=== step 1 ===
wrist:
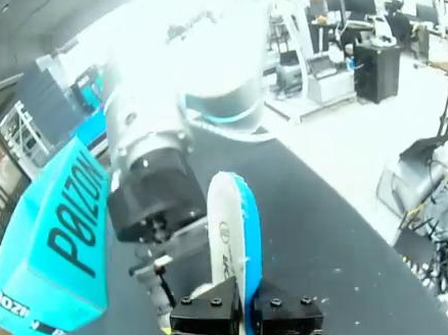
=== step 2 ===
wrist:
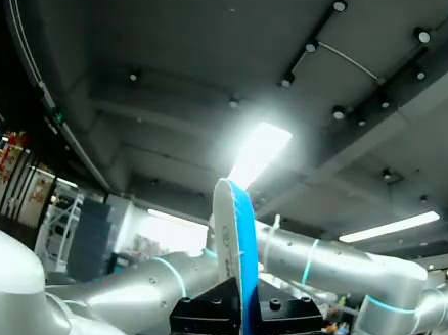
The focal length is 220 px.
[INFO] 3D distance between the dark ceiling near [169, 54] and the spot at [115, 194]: 347 cm
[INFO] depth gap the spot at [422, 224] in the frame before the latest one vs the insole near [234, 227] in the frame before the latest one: 49 cm
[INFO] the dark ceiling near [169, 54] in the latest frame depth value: 186 cm
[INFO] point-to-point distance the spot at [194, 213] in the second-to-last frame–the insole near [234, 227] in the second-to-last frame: 7 cm
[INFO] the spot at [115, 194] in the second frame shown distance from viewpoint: 431 cm
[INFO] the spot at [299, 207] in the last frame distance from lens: 353 cm
